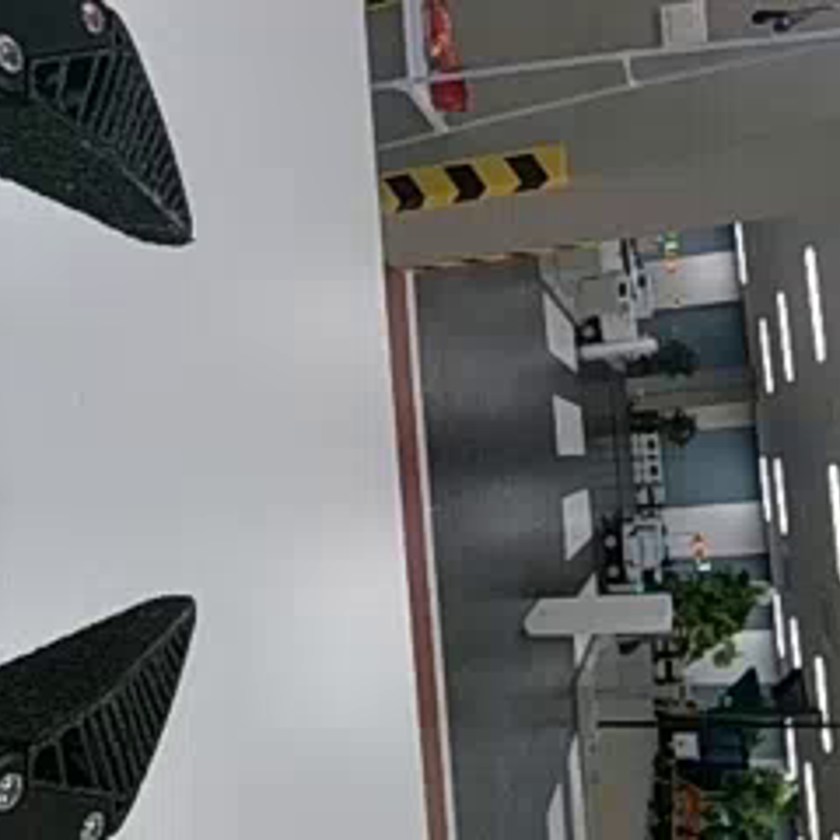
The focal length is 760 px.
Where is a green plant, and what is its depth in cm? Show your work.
Pixel: (715, 600)
Endpoints: (714, 574), (721, 661)
Apparent span = √((721 − 714)² + (661 − 574)²) = 87 px
Physical span ≈ 92.2 cm
Depth = focal length × physical span / apparent span = 760 × 92.2 / 87 = 805.4 cm
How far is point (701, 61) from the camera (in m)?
2.10
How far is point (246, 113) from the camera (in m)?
0.46
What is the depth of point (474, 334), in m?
4.43
